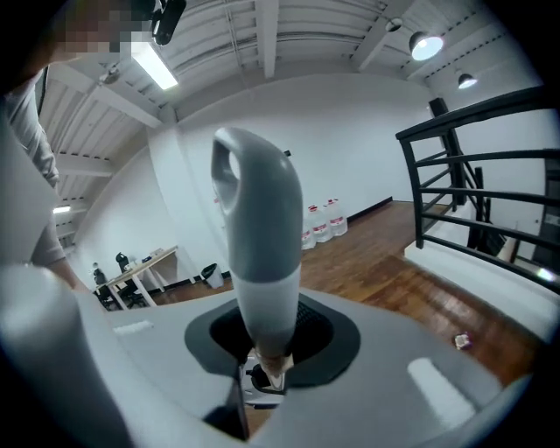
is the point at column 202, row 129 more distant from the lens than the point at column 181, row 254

no

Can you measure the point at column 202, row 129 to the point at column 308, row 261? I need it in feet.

8.2 ft

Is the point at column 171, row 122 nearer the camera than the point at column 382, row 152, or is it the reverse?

the point at column 171, row 122

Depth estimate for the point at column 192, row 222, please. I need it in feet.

5.9 ft

